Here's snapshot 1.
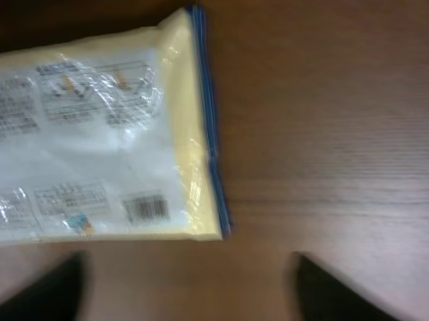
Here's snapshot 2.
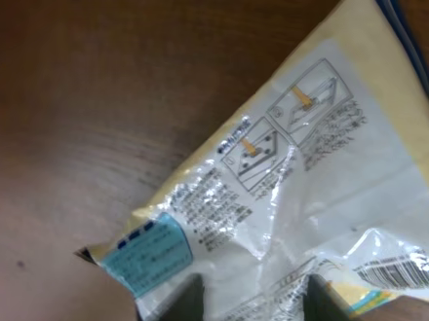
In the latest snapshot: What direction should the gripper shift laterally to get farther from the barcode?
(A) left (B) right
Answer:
A
